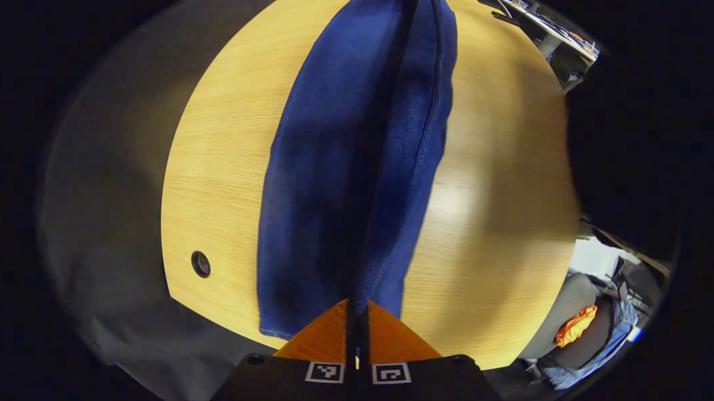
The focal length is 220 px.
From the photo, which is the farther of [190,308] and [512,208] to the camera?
[190,308]

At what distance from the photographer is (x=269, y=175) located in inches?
9.79

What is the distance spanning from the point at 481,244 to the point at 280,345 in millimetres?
359

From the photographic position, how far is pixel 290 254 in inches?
9.45

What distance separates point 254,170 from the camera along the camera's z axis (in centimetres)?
28.2

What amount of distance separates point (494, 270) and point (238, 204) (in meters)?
0.366

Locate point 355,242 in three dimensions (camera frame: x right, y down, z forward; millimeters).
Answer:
(-2, 51, 222)

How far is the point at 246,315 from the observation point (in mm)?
277

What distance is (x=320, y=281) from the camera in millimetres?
231

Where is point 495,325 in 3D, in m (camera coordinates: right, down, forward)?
(0.204, 0.202, 0.213)

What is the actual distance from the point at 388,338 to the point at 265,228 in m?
0.211

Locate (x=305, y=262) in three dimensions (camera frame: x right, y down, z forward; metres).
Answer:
(-0.060, 0.081, 0.236)

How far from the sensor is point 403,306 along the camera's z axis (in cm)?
23.2

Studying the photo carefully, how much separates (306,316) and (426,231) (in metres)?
0.195

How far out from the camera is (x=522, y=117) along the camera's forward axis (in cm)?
20.8

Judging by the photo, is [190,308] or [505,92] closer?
[505,92]

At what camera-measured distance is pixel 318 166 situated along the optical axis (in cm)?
23.3

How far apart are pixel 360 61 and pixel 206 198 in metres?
0.325

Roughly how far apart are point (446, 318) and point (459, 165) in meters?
0.220

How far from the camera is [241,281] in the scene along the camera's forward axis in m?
0.281
